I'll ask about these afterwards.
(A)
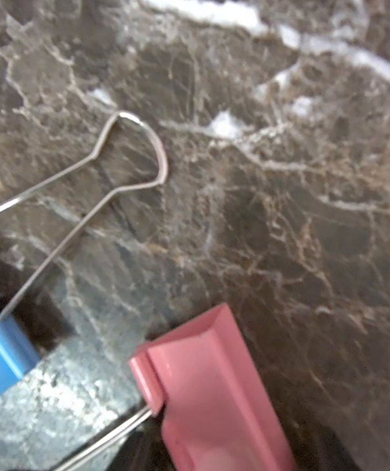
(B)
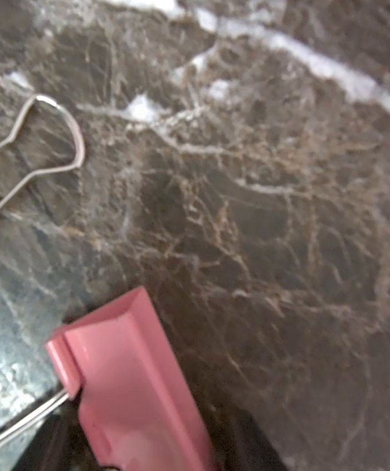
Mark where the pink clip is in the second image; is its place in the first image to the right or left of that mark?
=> Right
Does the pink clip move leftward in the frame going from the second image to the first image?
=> No
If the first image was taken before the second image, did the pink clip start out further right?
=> Yes
